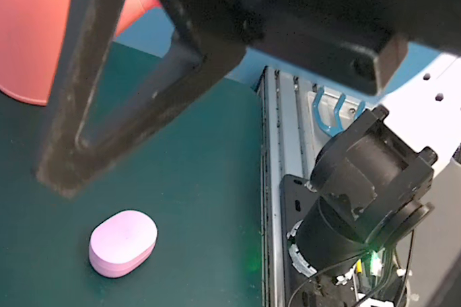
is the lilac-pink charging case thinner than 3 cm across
No
